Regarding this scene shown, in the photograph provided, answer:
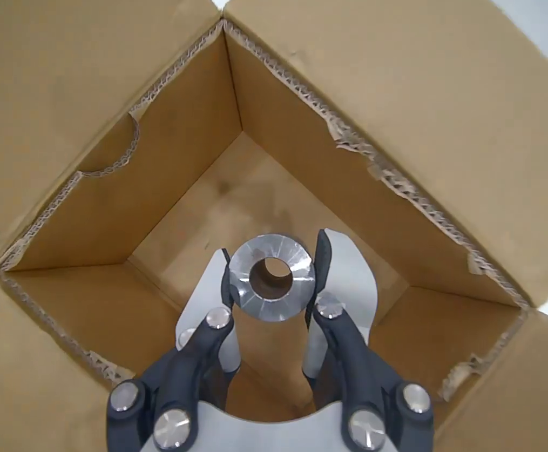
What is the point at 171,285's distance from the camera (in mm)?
311

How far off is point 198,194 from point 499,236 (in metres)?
0.291

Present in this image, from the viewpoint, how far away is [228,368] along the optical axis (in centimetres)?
9.0

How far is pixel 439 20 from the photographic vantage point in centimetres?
16.5

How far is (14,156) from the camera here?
15.2 centimetres

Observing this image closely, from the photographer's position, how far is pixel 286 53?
0.575 ft

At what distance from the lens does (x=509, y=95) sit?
164mm

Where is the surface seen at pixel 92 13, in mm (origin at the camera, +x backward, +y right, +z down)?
(-146, -104, -121)

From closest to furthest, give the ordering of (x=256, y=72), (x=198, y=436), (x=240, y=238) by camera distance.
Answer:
1. (x=198, y=436)
2. (x=256, y=72)
3. (x=240, y=238)

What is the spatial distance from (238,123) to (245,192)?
0.078 metres

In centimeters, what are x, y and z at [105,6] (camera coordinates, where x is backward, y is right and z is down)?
(-14.8, -9.8, -12.7)

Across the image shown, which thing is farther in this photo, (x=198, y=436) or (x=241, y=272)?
(x=241, y=272)

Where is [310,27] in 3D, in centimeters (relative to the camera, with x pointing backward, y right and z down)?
(-17.4, 2.3, -13.1)

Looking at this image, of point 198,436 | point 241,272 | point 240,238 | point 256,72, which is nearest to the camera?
point 198,436

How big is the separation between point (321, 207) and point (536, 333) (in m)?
0.225

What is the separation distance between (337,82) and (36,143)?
19.0cm

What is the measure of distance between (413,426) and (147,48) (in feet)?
0.738

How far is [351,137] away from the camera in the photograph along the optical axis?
0.581 feet

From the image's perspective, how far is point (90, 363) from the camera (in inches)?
6.48

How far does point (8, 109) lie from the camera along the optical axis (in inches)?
5.61

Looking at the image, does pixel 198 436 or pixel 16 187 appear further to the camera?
pixel 16 187

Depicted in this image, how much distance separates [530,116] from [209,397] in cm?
24.6
